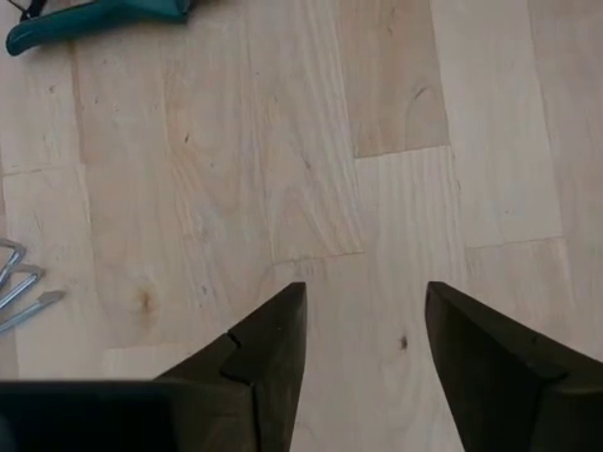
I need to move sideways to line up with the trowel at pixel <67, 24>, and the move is 14.5 centimeters to the left.
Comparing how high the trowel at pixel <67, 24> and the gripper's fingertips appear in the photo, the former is higher.
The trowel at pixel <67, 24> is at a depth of 21.0 centimeters.
